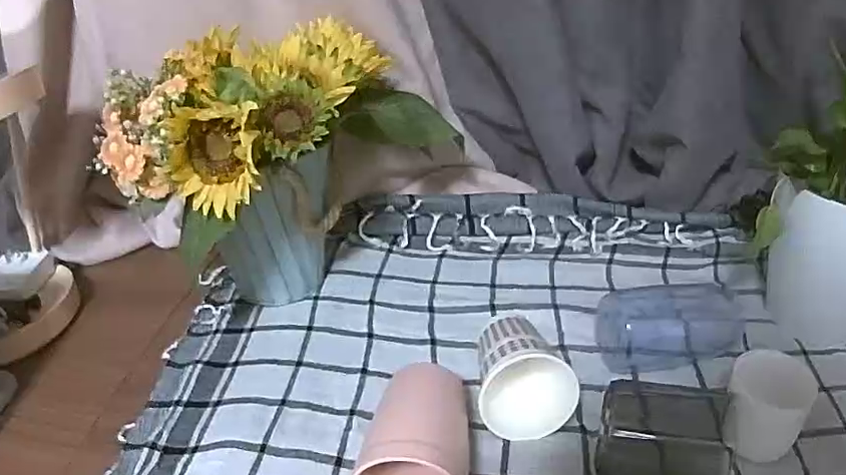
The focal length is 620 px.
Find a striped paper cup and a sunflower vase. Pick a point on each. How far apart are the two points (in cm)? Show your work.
Striped paper cup: pixel (525, 379), depth ≈ 43.9 cm
Sunflower vase: pixel (278, 239), depth ≈ 57.7 cm
Difference across the image ≈ 24.7 cm
Depth difference = 57.7 - 43.9 = 13.8 cm
Total distance = √(difference across the image² + depth difference²) = √(24.7² + 13.8²) = 28.3 cm
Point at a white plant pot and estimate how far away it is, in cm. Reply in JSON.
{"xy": [829, 269], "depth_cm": 47.8}
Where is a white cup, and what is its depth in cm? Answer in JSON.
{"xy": [769, 404], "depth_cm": 38.4}
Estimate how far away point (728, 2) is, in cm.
48.5
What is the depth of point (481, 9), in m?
0.57
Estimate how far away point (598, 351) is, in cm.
54.4
